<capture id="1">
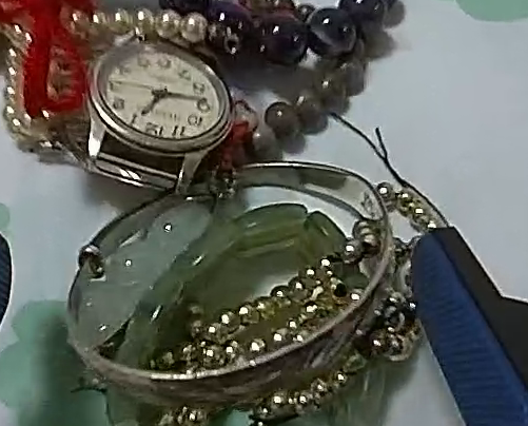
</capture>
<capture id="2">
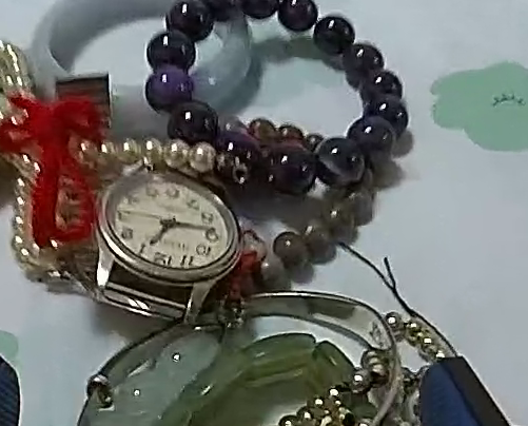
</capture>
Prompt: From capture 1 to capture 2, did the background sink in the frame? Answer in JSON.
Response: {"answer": "yes"}

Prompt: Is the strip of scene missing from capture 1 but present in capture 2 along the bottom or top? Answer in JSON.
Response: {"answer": "top"}

